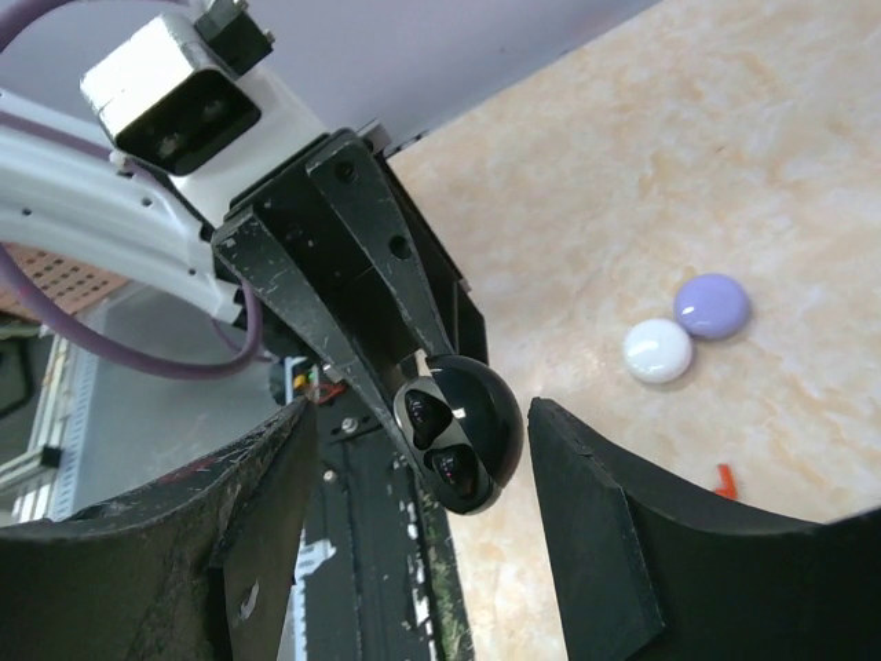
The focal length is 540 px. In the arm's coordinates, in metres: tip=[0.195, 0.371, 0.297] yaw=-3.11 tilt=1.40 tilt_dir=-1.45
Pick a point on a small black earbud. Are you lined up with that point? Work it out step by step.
Small black earbud: pixel (457, 413)
Spot straight below the gripper: (452, 427)
Gap right in the image ≈ 0.003 m
Gap up in the image ≈ 0.003 m
Image right, in the arm's axes = (cos(yaw), sin(yaw)) = (cos(-3.11), sin(-3.11)) = (-1.000, -0.032)
Image up, in the arm's axes = (-sin(yaw), cos(yaw)) = (0.032, -1.000)
Move = gap right × image right + gap up × image up = 0.003 × (-1.000, -0.032) + 0.003 × (0.032, -1.000) = (-0.003, -0.003) m
New position = tip + move = (0.195, 0.371) + (-0.003, -0.003) = (0.192, 0.368) m
Distance to move = √((-0.003)² + (-0.003)²) = 0.004 m
Lined up (within 0.02 m)? 0.004 < 0.02, so yes
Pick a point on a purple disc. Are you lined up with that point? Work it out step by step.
Purple disc: pixel (710, 309)
Spot straight below the gripper: (452, 427)
Gap right in the image ≈ 0.100 m
Gap up in the image ≈ 0.148 m
Image right, in the arm's axes = (cos(yaw), sin(yaw)) = (cos(-3.11), sin(-3.11)) = (-1.000, -0.032)
Image up, in the arm's axes = (-sin(yaw), cos(yaw)) = (0.032, -1.000)
Move = gap right × image right + gap up × image up = 0.100 × (-1.000, -0.032) + 0.148 × (0.032, -1.000) = (-0.095, -0.151) m
New position = tip + move = (0.195, 0.371) + (-0.095, -0.151) = (0.100, 0.220) m
Distance to move = √((-0.095)² + (-0.151)²) = 0.178 m
Lined up (within 0.02 m)? 0.178 ≥ 0.02, so no
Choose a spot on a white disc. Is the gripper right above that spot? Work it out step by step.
White disc: pixel (655, 344)
Spot straight below the gripper: (452, 427)
Gap right in the image ≈ 0.059 m
Gap up in the image ≈ 0.128 m
Image right, in the arm's axes = (cos(yaw), sin(yaw)) = (cos(-3.11), sin(-3.11)) = (-1.000, -0.032)
Image up, in the arm's axes = (-sin(yaw), cos(yaw)) = (0.032, -1.000)
Move = gap right × image right + gap up × image up = 0.059 × (-1.000, -0.032) + 0.128 × (0.032, -1.000) = (-0.055, -0.130) m
New position = tip + move = (0.195, 0.371) + (-0.055, -0.130) = (0.140, 0.241) m
Distance to move = √((-0.055)² + (-0.130)²) = 0.141 m
Lined up (within 0.02 m)? 0.141 ≥ 0.02, so no
